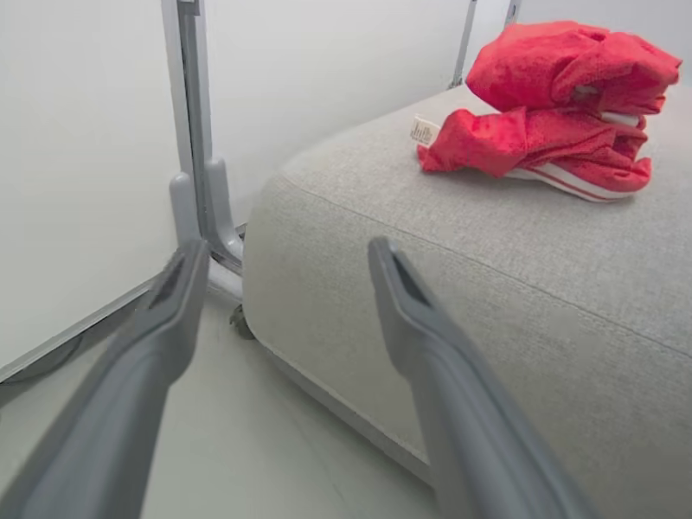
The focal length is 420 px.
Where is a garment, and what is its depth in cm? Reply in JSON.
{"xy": [564, 71], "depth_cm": 33.5}
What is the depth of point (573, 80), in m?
0.329
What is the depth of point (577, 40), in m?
0.333
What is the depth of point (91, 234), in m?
0.598
